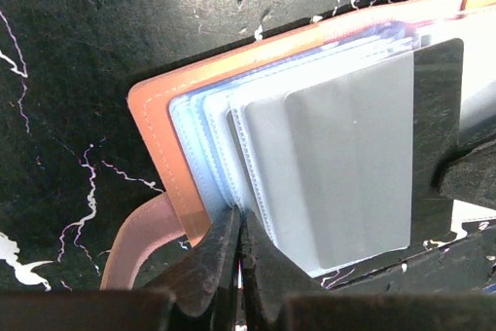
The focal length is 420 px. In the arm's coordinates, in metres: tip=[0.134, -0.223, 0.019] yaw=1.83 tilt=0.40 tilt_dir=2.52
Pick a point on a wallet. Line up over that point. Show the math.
Wallet: at (281, 126)
Where the gripper would land: (232, 203)
Error right in the image ~ 0.011 m
Error up in the image ~ 0.039 m
Image right, in the arm's axes = (cos(yaw), sin(yaw)) = (cos(1.83), sin(1.83)) = (-0.256, 0.967)
Image up, in the arm's axes = (-sin(yaw), cos(yaw)) = (-0.967, -0.256)
Move = error right * image right + error up * image up = 0.011 * (-0.256, 0.967) + 0.039 * (-0.967, -0.256) = (-0.041, 0.001) m
Goal = tip + move = (0.134, -0.223) + (-0.041, 0.001) = (0.093, -0.222) m
Distance to move = sqrt((-0.041)**2 + 0.001**2) = 0.041 m
Lined up before the move (within 0.02 m)? 0.041 >= 0.02, so no
